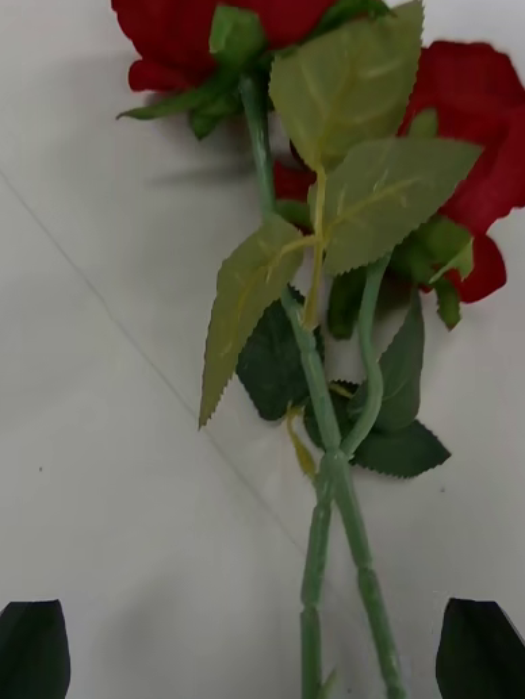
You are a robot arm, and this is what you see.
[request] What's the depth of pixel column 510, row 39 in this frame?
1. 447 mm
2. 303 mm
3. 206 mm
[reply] 2. 303 mm
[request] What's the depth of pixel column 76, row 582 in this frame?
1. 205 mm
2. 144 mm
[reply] 2. 144 mm
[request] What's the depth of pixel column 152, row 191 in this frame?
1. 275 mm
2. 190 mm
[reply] 2. 190 mm
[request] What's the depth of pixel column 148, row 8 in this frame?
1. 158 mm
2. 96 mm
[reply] 1. 158 mm
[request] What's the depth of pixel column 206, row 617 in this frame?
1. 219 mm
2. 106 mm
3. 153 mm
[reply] 3. 153 mm
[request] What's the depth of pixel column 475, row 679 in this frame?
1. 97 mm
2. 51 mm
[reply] 1. 97 mm
